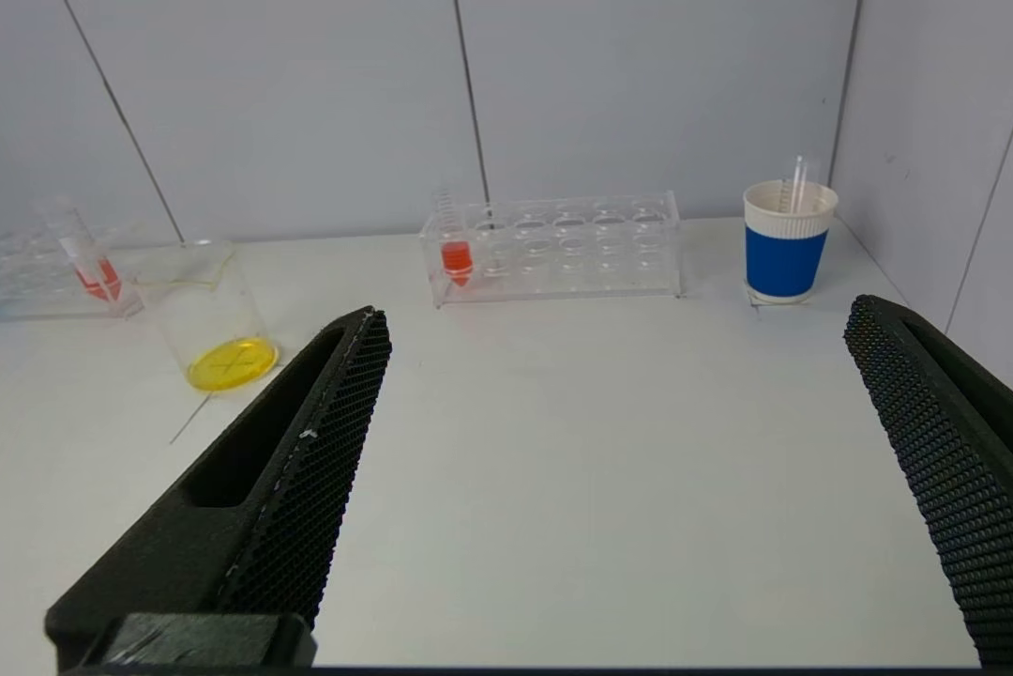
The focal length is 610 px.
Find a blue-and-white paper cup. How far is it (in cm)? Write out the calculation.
Location: (785, 236)
Edge pixels: (746, 242), (824, 241)
Size in pixels = √((824 - 746)² + (242 - 241)²) = 78 px
Real size ≈ 6.3 cm
Depth = focal length · real size / size in pixels = 610 · 6.3 / 78 = 49.3 cm
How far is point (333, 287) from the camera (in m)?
0.635
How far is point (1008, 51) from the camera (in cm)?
38.4
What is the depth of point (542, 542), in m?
0.359
